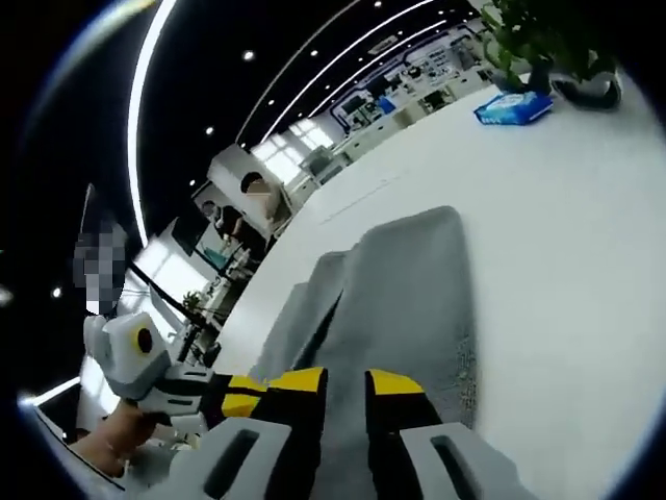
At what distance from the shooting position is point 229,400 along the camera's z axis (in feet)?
0.43

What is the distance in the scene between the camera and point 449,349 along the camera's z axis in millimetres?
129

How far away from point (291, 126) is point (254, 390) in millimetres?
6248

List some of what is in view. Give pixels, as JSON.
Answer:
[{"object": "towel", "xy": [406, 282]}, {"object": "packet", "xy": [510, 106]}]

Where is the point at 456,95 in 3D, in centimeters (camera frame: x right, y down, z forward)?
(124.7, -184.8, 161.9)

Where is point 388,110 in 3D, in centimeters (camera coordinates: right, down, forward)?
(64.9, -214.2, 247.1)

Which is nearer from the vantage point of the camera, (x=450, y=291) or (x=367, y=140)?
(x=450, y=291)

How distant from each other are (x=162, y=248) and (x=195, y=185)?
139.2 cm

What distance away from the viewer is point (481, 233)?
18.5cm

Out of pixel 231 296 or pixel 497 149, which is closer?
pixel 497 149

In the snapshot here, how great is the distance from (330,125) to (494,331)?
21.222 ft

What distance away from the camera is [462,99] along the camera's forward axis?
23.76 inches

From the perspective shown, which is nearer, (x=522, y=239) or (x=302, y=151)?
(x=522, y=239)

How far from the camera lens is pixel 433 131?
0.54 m

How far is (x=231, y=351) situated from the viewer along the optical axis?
19.00 inches

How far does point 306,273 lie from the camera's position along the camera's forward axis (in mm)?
455

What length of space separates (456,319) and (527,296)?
58mm

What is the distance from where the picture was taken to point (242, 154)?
3.37 m
